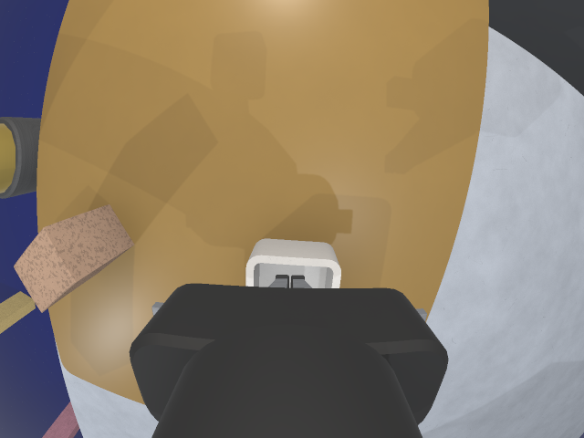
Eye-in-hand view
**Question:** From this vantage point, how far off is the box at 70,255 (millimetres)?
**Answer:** The camera is 161 millimetres from the box at 70,255.

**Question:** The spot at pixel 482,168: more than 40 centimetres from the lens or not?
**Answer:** nope

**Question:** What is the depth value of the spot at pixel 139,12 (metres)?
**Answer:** Depth: 0.191 metres.

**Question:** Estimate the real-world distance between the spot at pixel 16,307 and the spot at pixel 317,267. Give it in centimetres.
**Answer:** About 170.3 centimetres apart.

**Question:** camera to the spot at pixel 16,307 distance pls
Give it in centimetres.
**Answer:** That's 101.4 centimetres.

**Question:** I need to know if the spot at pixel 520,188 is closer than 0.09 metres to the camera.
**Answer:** nope

